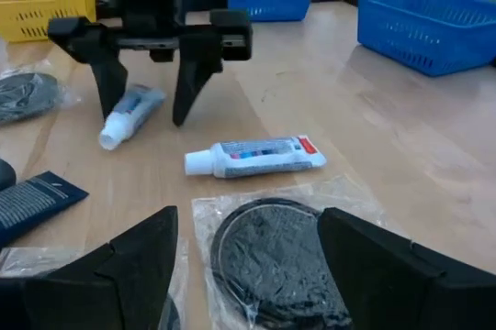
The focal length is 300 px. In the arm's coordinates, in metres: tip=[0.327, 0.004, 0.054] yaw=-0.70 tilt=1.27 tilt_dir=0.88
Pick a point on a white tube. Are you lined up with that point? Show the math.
White tube: pixel (129, 112)
Spot straight below the gripper: (245, 302)
Error right in the image ≈ -0.087 m
Error up in the image ≈ 0.153 m
Image right, in the arm's axes = (cos(yaw), sin(yaw)) = (cos(-0.70), sin(-0.70)) = (0.765, -0.644)
Image up, in the arm's axes = (-sin(yaw), cos(yaw)) = (0.644, 0.765)
Move = error right × image right + error up × image up = -0.087 × (0.765, -0.644) + 0.153 × (0.644, 0.765) = (0.032, 0.173) m
Goal = tip + move = (0.327, 0.004) + (0.032, 0.173) = (0.359, 0.177) m
Distance to move = √(0.032² + 0.173²) = 0.176 m
Lined up (within 0.02 m)? 0.176 ≥ 0.02, so no
